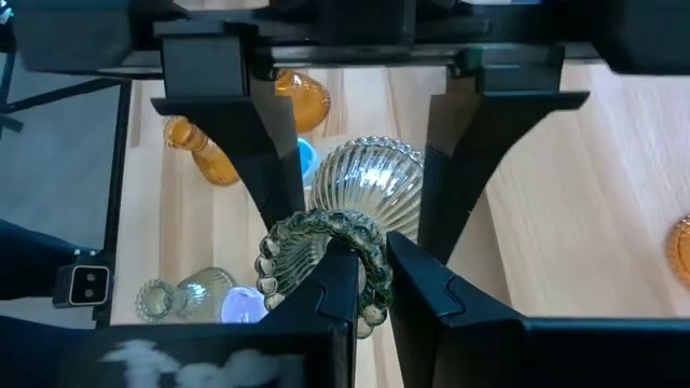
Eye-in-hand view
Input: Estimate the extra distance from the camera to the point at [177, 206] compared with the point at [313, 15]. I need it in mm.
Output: 348
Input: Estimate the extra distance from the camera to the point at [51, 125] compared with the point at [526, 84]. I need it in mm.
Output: 1588
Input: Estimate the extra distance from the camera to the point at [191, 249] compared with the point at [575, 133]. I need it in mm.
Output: 114
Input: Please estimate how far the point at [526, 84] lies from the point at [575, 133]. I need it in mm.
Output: 275
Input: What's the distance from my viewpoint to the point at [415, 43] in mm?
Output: 101
